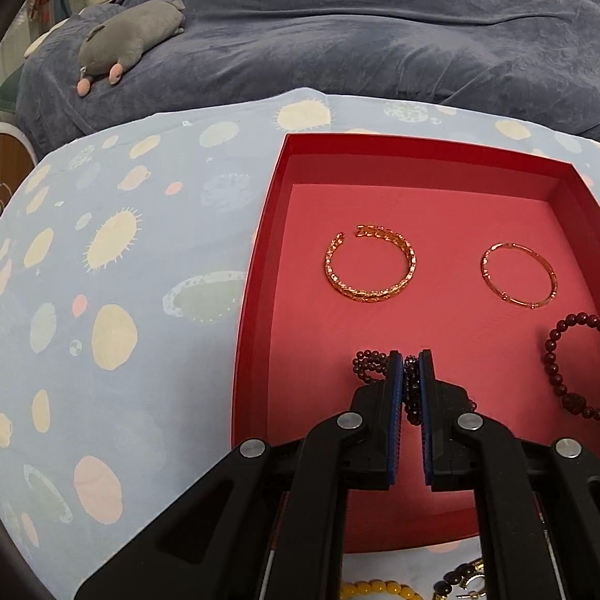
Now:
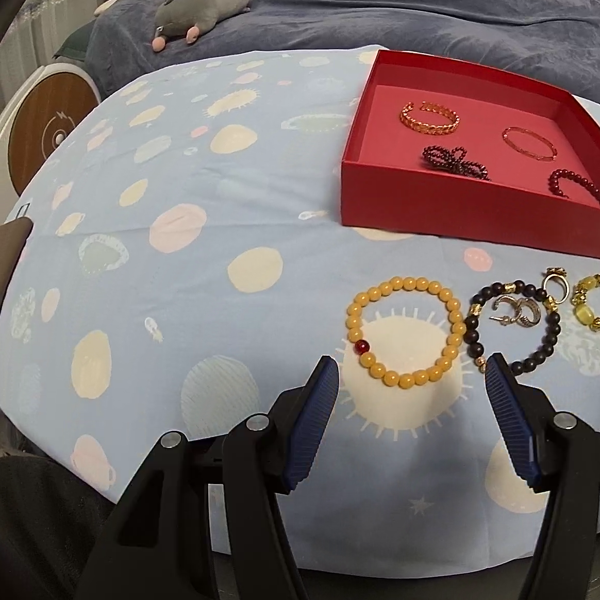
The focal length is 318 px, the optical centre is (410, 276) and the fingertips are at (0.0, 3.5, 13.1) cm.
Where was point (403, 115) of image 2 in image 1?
[330, 265]
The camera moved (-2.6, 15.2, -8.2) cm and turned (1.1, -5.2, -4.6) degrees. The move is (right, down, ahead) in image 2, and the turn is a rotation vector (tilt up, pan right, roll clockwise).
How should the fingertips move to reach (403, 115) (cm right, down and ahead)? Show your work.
Match in image 1: (330, 265)
Lens distortion: too large to triangulate
Depth by eye ~ 27.8 cm
Right of the camera ~ -0.6 cm
Down from the camera ~ -15.5 cm
Offset = (right, down, depth) - fingertips = (-0.6, -15.5, 27.8) - (0.0, 3.5, 13.1) = (-0.6, -19.0, 14.7) cm
Would the fingertips close on that exact spot? no
